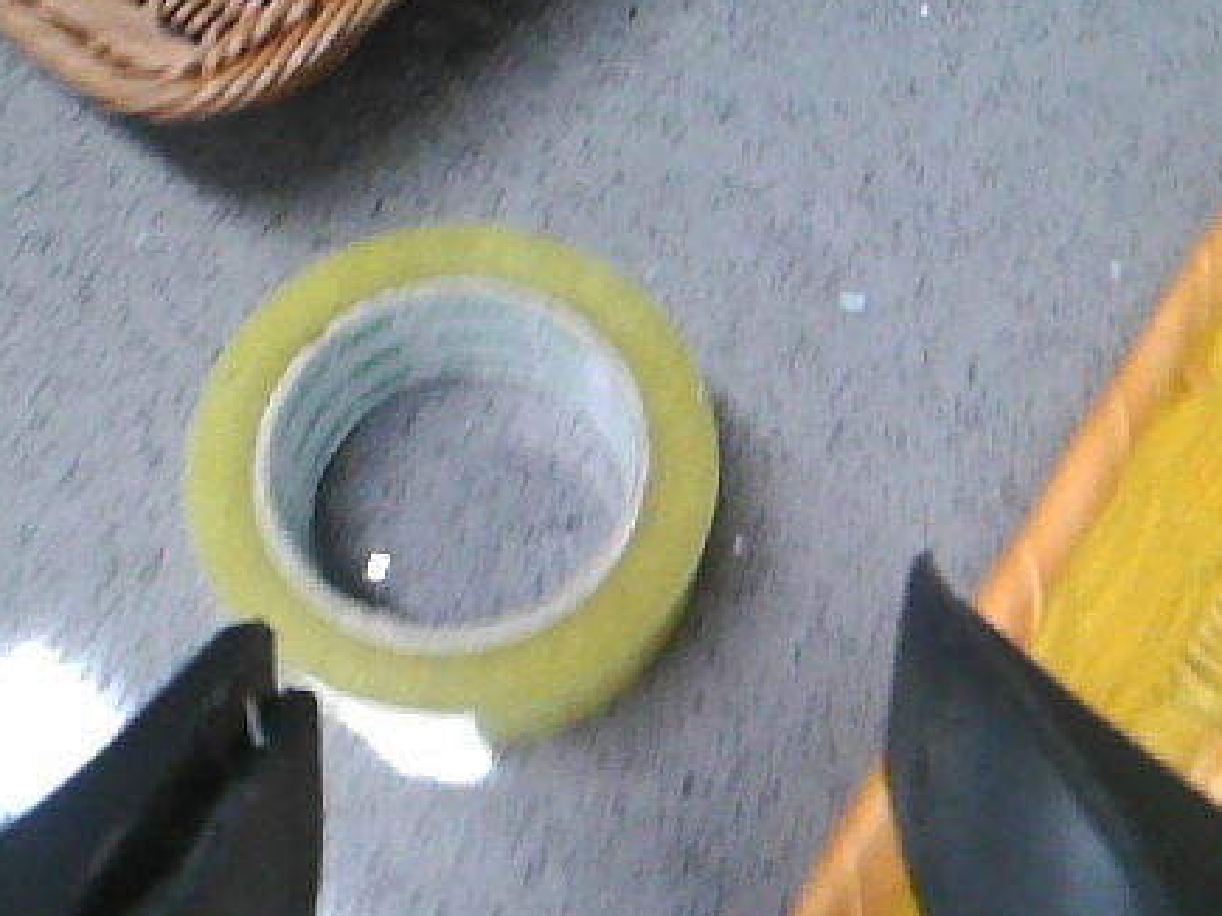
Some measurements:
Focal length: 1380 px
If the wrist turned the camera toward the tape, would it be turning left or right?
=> left
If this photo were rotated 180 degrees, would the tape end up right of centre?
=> yes
